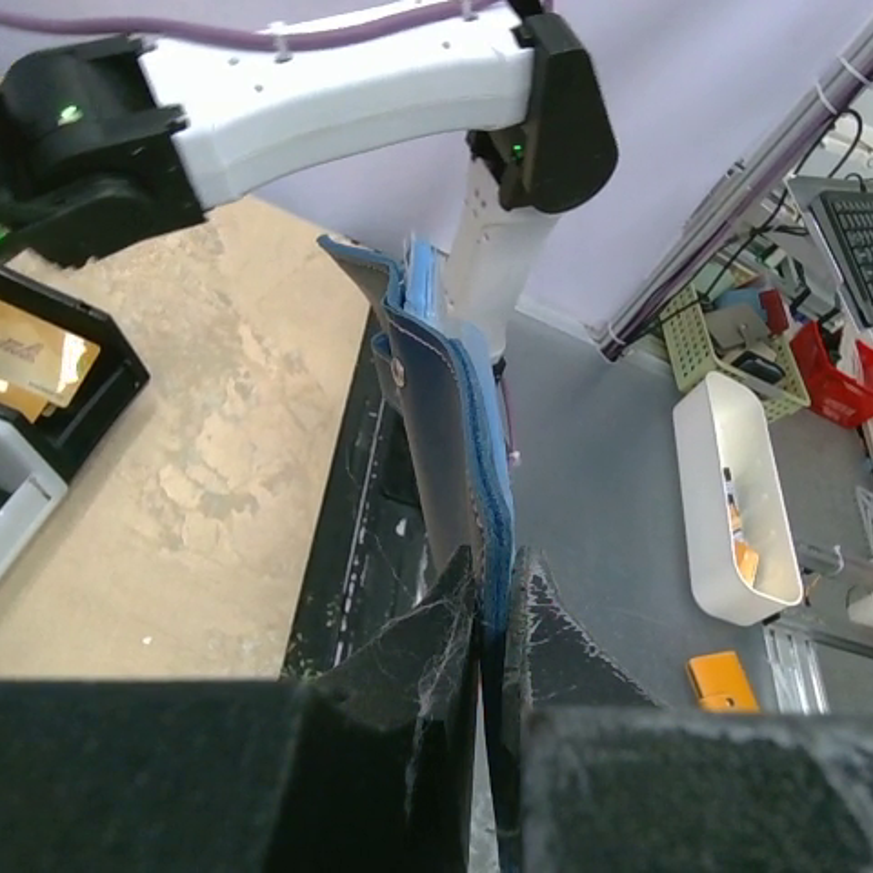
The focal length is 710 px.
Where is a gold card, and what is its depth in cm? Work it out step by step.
Pixel: (2, 341)
Edge pixels: (2, 380), (31, 315)
Size in pixels = sqrt((31 - 2)^2 + (380 - 315)^2) = 71 px
True size ≈ 5.3 cm
Depth = focal length * true size / size in pixels = 710 * 5.3 / 71 = 53.0 cm
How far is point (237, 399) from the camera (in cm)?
65.6
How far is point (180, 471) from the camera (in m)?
0.59
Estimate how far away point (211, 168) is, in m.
0.32
